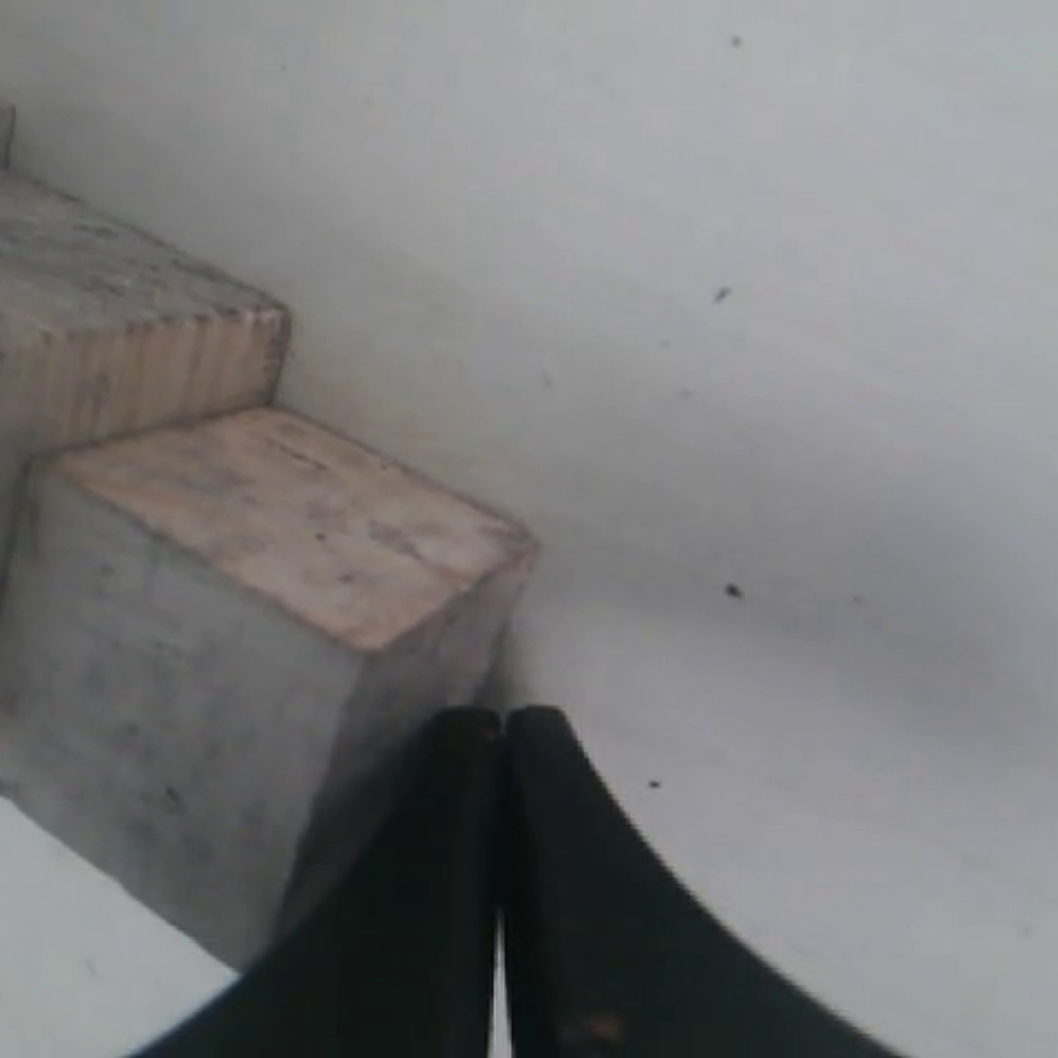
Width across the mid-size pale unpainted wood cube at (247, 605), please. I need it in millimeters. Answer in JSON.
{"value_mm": 43}
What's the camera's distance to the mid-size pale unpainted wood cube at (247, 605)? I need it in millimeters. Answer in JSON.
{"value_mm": 95}
